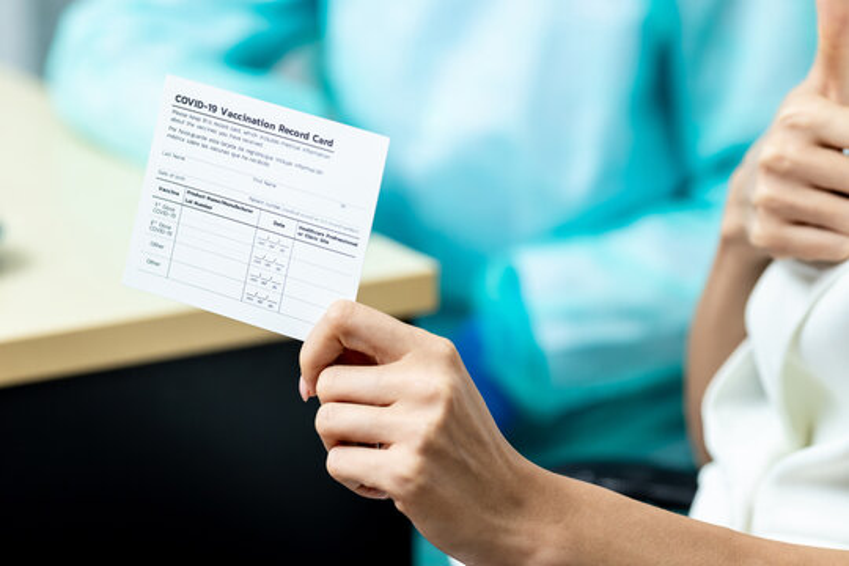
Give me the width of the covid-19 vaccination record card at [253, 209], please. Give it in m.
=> 0.098 m
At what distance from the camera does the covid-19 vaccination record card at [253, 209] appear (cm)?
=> 75.7 cm
